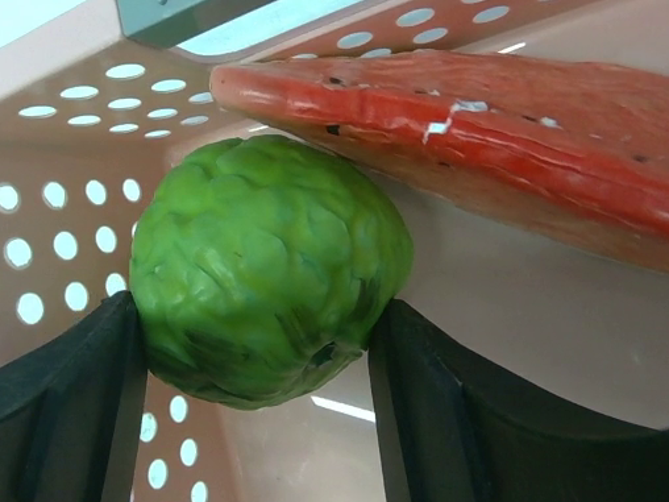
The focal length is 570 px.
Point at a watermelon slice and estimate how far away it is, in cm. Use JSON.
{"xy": [665, 171], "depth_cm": 9.1}
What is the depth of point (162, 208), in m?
0.13
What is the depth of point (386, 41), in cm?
13.7
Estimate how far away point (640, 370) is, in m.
0.15
